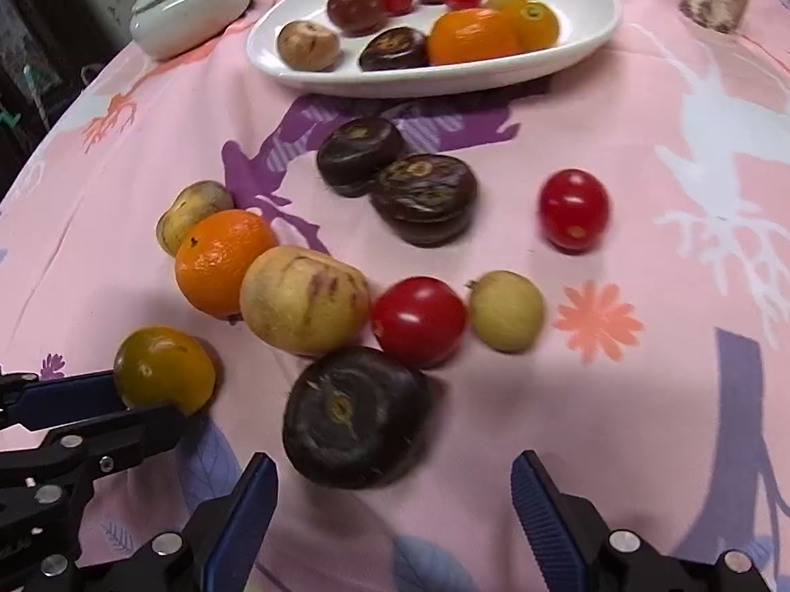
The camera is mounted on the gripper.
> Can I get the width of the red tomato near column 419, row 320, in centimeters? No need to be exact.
3 cm
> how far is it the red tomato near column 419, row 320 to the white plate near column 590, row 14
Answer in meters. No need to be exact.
0.26 m
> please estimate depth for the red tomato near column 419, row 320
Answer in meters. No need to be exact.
0.13 m
